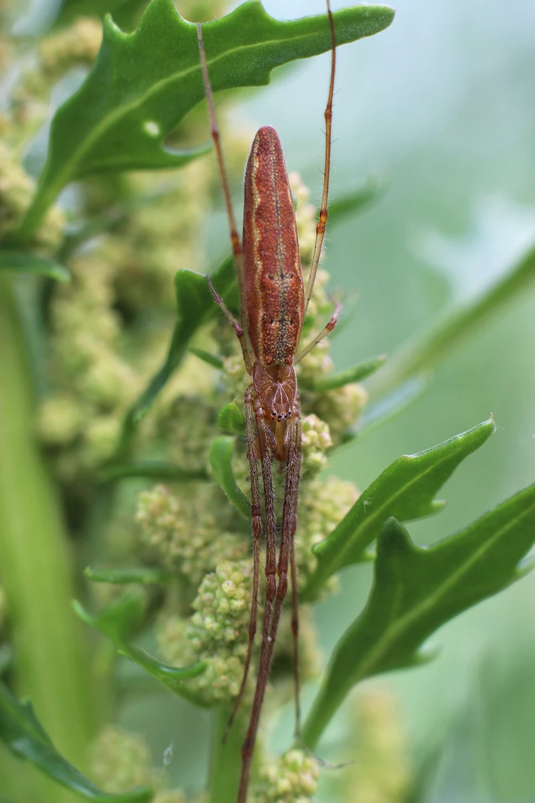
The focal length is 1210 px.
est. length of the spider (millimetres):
32
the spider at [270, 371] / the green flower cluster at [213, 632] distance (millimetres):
15
